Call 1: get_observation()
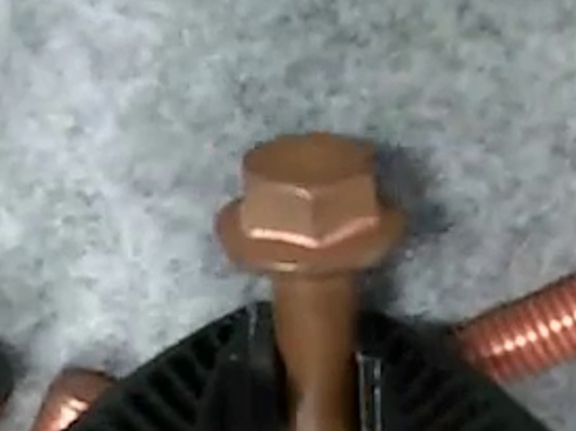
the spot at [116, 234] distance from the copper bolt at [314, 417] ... 31 mm
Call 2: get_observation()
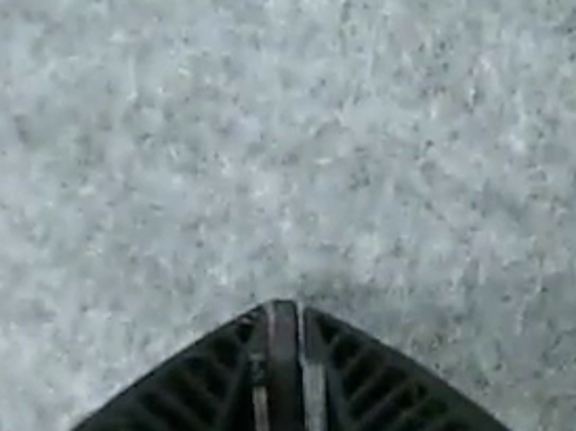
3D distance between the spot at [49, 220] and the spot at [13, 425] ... 27 mm
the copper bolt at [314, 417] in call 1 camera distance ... 110 mm
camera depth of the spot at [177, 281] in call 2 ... 129 mm
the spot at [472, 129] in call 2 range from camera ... 133 mm
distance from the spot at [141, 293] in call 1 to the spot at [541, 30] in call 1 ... 55 mm
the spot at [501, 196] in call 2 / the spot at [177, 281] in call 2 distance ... 46 mm
